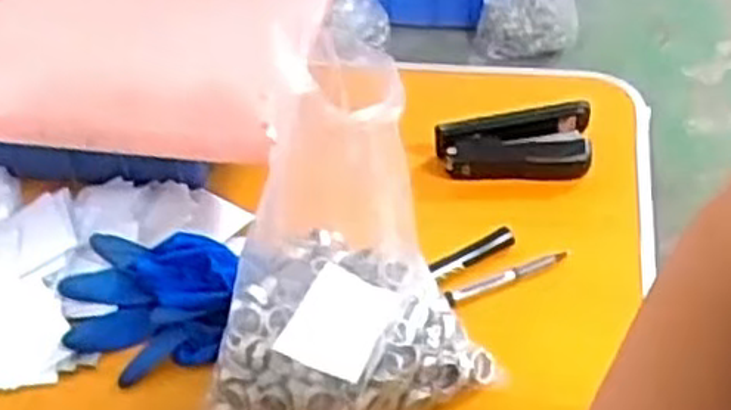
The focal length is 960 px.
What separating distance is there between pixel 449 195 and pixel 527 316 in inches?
5.19

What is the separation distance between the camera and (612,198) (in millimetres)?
736

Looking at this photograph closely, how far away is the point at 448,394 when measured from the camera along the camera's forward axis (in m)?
0.619

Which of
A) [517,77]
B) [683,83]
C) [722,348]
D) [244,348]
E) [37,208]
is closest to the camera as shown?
[722,348]

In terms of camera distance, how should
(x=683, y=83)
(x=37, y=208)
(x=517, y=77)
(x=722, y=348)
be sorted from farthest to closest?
(x=683, y=83)
(x=517, y=77)
(x=37, y=208)
(x=722, y=348)

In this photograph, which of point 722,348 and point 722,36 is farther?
point 722,36

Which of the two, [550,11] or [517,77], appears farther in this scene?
[550,11]

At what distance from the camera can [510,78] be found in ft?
2.716

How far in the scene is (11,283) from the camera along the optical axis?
704mm

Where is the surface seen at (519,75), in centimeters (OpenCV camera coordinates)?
(13.3, -11.2, 82.7)

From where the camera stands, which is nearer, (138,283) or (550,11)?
(138,283)

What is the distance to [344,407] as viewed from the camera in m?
0.584

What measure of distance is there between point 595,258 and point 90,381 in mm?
369

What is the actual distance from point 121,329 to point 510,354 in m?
0.271

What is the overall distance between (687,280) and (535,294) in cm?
39.6

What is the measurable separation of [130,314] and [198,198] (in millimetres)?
127

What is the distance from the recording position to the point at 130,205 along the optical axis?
74.9 centimetres

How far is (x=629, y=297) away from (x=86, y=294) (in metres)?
0.386

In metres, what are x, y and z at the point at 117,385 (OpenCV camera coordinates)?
(-0.171, 0.124, 0.663)

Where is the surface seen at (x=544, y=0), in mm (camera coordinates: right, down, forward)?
(354, -405, 1885)

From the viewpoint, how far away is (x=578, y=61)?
78.78 inches

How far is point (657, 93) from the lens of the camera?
1.765 meters

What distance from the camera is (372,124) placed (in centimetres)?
49.2
